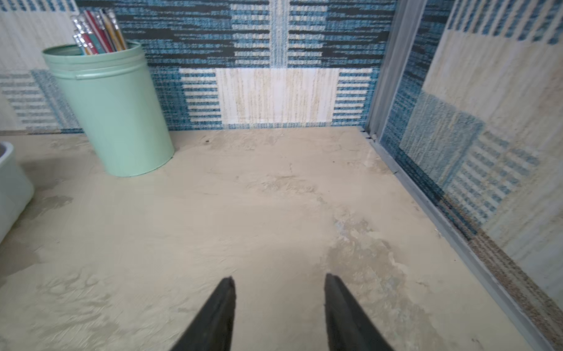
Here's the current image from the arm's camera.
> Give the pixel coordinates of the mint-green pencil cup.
114,116
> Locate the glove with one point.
I can't answer that: there isn't a glove in the photo.
